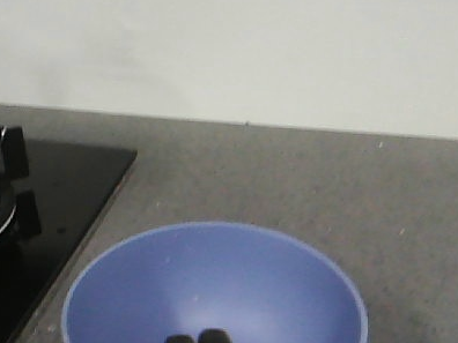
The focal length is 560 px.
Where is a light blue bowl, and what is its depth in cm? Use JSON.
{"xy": [289, 308], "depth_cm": 33.1}
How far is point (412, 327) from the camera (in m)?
0.372
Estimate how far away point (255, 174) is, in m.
0.548
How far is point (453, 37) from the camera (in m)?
0.582
